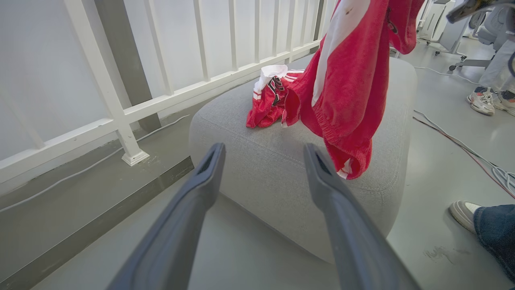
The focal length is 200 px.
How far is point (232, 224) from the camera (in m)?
0.614
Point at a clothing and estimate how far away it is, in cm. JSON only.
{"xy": [276, 79], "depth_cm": 42.9}
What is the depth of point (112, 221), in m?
0.578
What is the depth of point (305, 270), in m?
0.518
